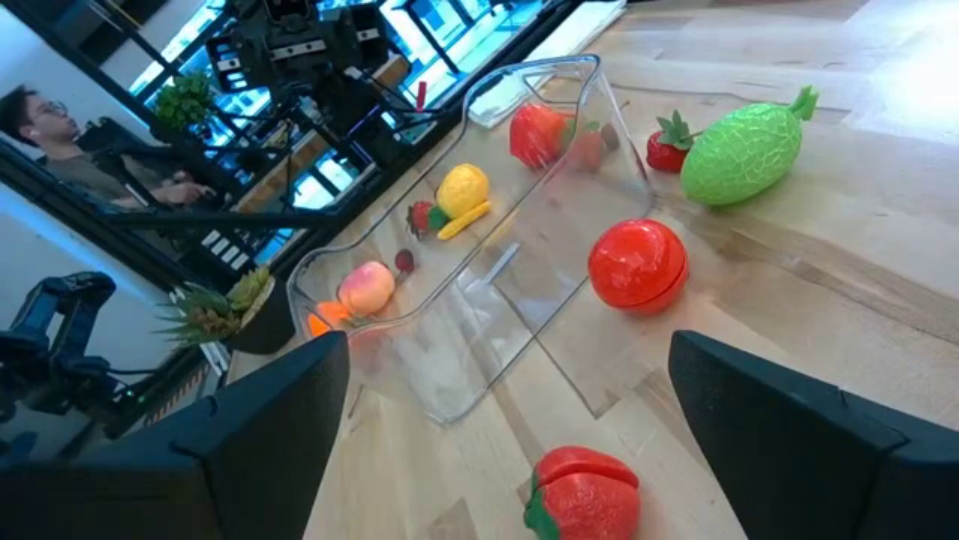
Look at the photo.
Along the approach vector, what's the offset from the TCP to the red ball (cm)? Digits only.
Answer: 15.1
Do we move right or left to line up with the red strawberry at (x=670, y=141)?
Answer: right
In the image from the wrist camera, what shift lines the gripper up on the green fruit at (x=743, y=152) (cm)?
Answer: 13.3 right, 2.2 up
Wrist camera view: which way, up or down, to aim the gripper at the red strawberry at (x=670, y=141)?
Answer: up
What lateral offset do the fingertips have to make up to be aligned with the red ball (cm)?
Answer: 7.4 right
